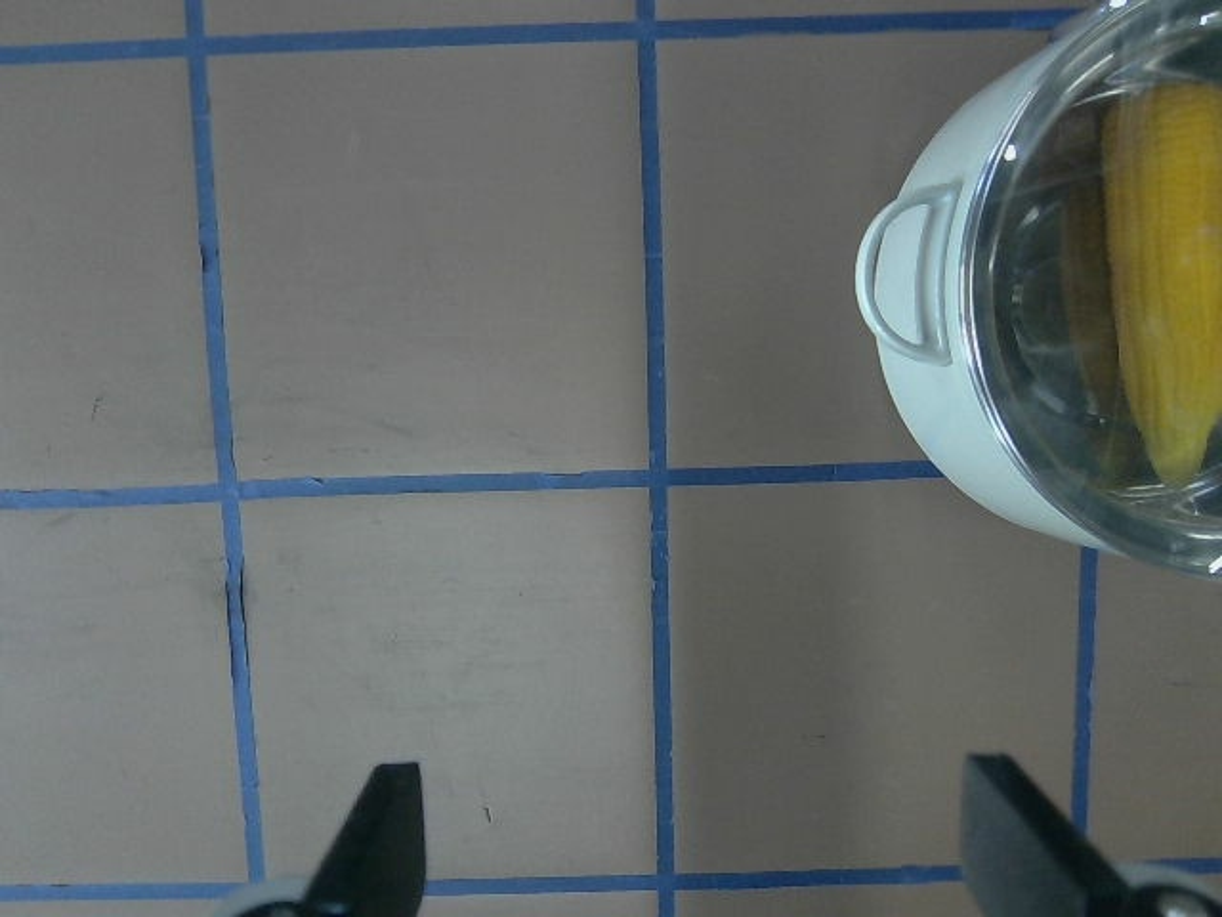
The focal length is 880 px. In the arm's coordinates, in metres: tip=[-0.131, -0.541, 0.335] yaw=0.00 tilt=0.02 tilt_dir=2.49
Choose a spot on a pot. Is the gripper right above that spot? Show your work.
Pot: at (936, 383)
Where the gripper would land: (648, 508)
Gap right in the picture: about 0.128 m
Gap up in the picture: about 0.070 m
Picture right, in the arm's axes = (cos(yaw), sin(yaw)) = (cos(0.00), sin(0.00)) = (1.000, 0.000)
Picture up, in the arm's axes = (-sin(yaw), cos(yaw)) = (0.000, 1.000)
Move = gap right * picture right + gap up * picture up = 0.128 * (1.000, 0.000) + 0.070 * (0.000, 1.000) = (0.128, 0.070) m
New position = tip + move = (-0.131, -0.541) + (0.128, 0.070) = (-0.003, -0.471) m
Length of the move = sqrt(0.128^2 + 0.070^2) = 0.146 m
Lined up (within 0.02 m)? 0.146 >= 0.02, so no
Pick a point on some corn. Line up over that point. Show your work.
Corn: at (1171, 289)
Where the gripper would land: (648, 508)
Gap right in the picture: about 0.233 m
Gap up in the picture: about 0.111 m
Picture right, in the arm's axes = (cos(yaw), sin(yaw)) = (cos(0.00), sin(0.00)) = (1.000, 0.000)
Picture up, in the arm's axes = (-sin(yaw), cos(yaw)) = (0.000, 1.000)
Move = gap right * picture right + gap up * picture up = 0.233 * (1.000, 0.000) + 0.111 * (0.000, 1.000) = (0.233, 0.111) m
New position = tip + move = (-0.131, -0.541) + (0.233, 0.111) = (0.102, -0.430) m
Length of the move = sqrt(0.233^2 + 0.111^2) = 0.258 m
Lined up before the move (within 0.02 m)? 0.258 >= 0.02, so no
